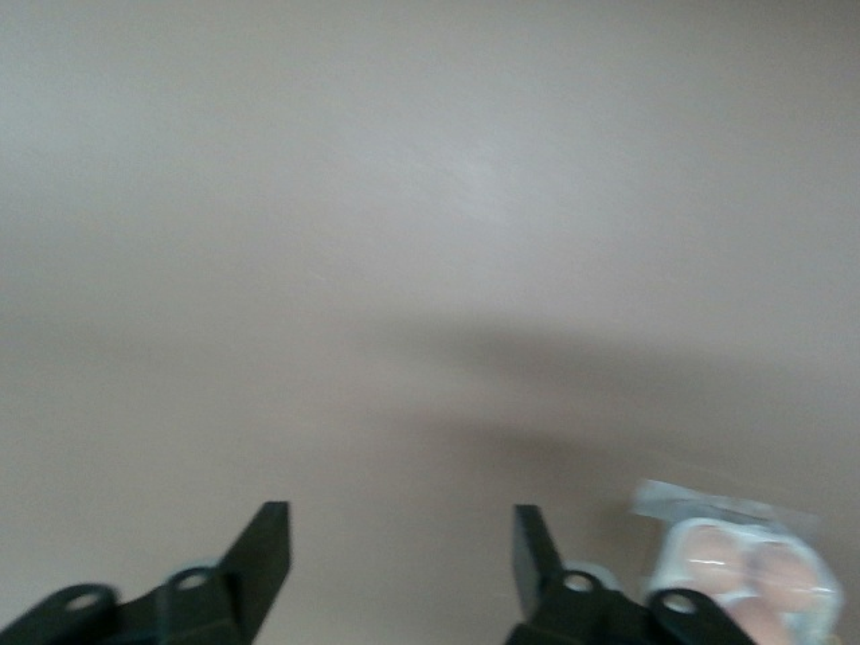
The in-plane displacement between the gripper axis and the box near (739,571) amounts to 24 cm right and 14 cm down.
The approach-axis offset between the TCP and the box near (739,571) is 21 cm.
